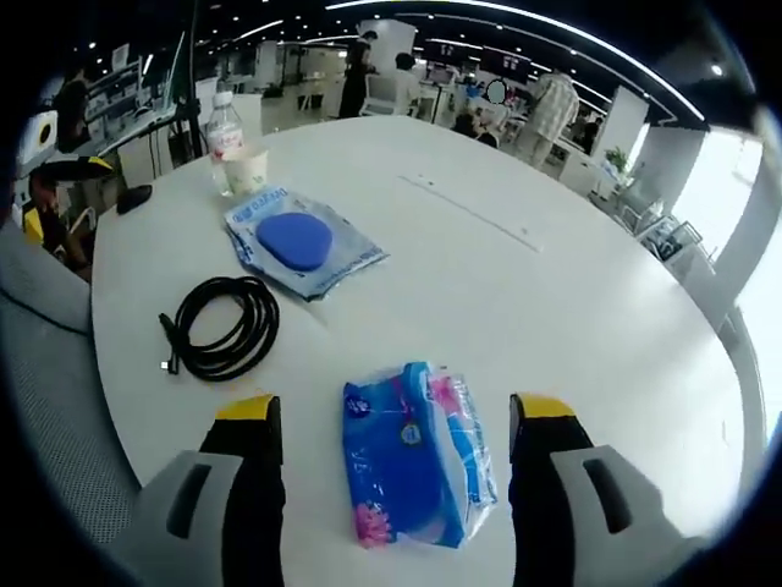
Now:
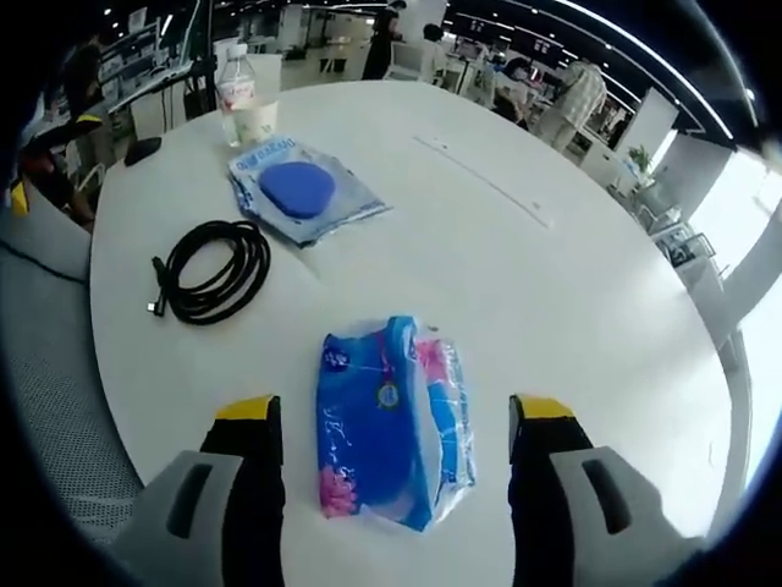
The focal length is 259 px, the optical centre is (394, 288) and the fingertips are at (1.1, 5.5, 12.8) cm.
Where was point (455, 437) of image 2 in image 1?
[474, 462]
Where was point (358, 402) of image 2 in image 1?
[383, 443]
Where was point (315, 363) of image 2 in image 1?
[338, 411]
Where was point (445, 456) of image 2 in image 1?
[469, 481]
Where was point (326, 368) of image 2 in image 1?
[349, 415]
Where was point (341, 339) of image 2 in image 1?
[360, 386]
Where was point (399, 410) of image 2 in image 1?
[423, 446]
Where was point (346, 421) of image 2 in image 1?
[374, 461]
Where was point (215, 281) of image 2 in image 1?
[228, 339]
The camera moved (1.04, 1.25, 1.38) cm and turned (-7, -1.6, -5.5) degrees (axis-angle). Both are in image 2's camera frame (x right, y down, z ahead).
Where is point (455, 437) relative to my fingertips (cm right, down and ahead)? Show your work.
Match in image 1: (474, 462)
Lens distortion: too large to triangulate
Depth ≈ 15.3 cm
Right of the camera ≈ 4.1 cm
Down from the camera ≈ 10.2 cm
Offset = (right, down, depth) − fingertips = (4.1, 10.2, 15.3) − (1.1, 5.5, 12.8) = (3.0, 4.7, 2.5) cm
Is that point where the fingertips would close? no
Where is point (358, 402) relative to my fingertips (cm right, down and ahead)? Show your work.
Match in image 1: (383, 443)
Lens distortion: large, but it mostly cancels out here
Without the rotation = (383, 443) rotated by (7, 1.6, 5.5) degrees = (378, 401)
Parallax in x = 378 − 358 = 20 px
Pixels from centre = 378 − 394 = -16 px
Depth = (focal length × move right − pixels from centre × move ahead) ÷ parallax = (259 × 1.04 − (-16) × 1.38) ÷ 20 = (269.36 − (-22.08)) ÷ 20 = 291.44 ÷ 20 = 14.6 cm
Right of the camera ≈ -2.2 cm
Down from the camera ≈ 7.0 cm
Offset = (right, down, depth) − fingertips = (-2.2, 7.0, 14.6) − (1.1, 5.5, 12.8) = (-3.3, 1.5, 1.8) cm
Is that point where the fingertips would close? no
